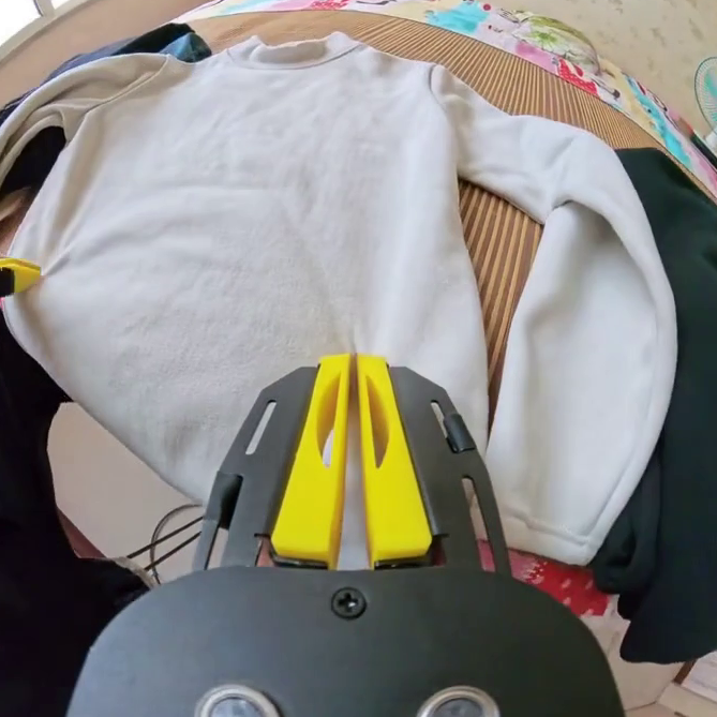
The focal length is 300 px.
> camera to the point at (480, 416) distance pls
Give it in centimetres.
18.2
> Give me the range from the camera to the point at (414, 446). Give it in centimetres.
8.3
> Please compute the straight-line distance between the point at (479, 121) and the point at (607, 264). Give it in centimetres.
26.7
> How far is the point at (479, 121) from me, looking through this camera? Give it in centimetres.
30.9
